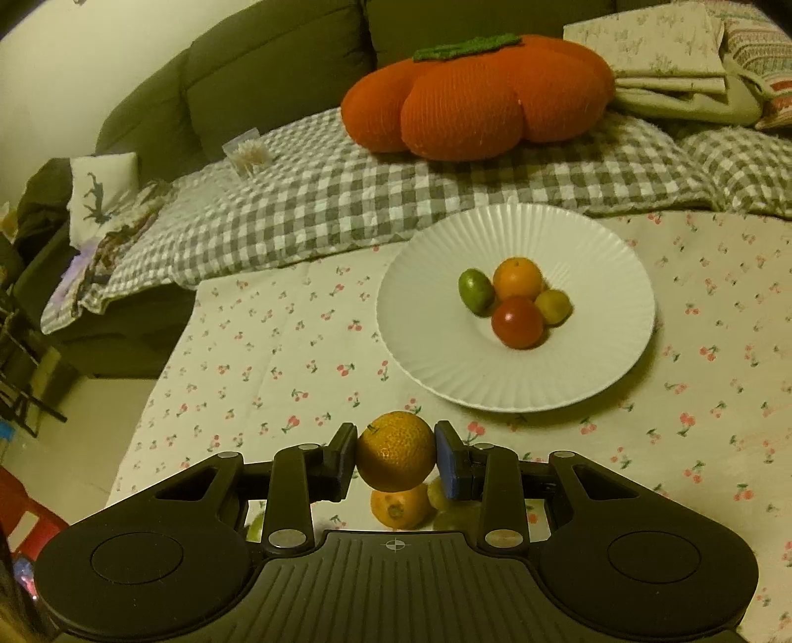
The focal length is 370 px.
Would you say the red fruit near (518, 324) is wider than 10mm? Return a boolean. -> true
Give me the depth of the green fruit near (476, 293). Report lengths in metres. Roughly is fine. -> 0.28
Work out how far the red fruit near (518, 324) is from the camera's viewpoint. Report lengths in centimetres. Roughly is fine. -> 25
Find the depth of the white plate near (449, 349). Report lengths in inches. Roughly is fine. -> 11
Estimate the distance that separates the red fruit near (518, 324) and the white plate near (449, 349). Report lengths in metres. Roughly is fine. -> 0.05
